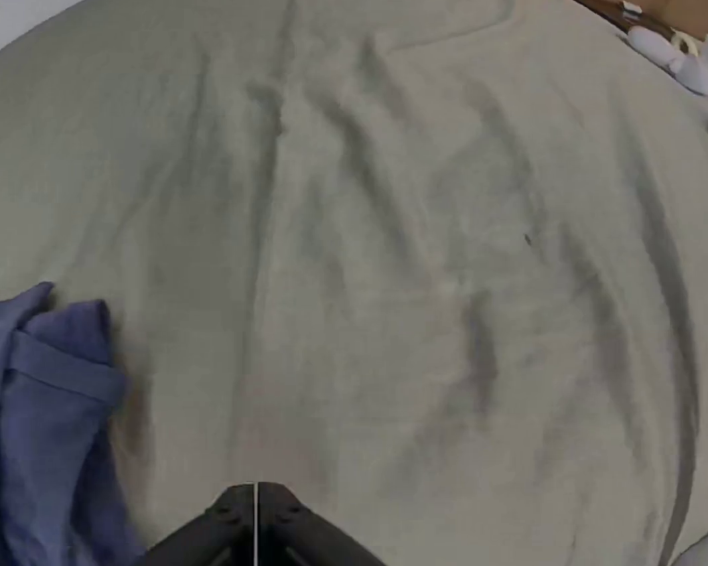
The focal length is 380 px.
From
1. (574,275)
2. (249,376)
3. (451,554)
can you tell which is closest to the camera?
(451,554)

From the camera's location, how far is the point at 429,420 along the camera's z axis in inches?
5.68

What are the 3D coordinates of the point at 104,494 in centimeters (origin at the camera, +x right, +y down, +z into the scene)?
(-10.2, 9.0, 11.9)

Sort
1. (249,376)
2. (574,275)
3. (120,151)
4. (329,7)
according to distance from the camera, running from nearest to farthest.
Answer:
(249,376)
(574,275)
(120,151)
(329,7)

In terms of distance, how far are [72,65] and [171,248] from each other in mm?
408

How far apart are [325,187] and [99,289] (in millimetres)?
137

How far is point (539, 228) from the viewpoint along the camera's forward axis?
19.1 centimetres

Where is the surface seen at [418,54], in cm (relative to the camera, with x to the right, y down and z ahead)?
(6.1, -18.2, 27.7)

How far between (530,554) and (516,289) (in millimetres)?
114

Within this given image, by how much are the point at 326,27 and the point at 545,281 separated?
289 millimetres

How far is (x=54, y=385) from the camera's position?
131 mm

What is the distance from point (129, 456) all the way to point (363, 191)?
6.83 inches

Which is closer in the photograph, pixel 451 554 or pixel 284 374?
pixel 451 554

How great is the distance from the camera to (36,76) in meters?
0.366

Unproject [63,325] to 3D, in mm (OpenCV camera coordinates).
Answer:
(-138, 17, 145)

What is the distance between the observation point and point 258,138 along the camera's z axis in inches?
8.92

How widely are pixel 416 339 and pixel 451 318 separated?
0.019 m

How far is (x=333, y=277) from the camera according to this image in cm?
17.5

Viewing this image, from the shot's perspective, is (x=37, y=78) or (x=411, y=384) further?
(x=37, y=78)

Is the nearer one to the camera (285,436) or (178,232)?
(285,436)

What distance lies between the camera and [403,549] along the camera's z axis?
0.391 ft

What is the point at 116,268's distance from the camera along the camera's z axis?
0.182m

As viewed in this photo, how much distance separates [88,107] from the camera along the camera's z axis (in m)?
0.279
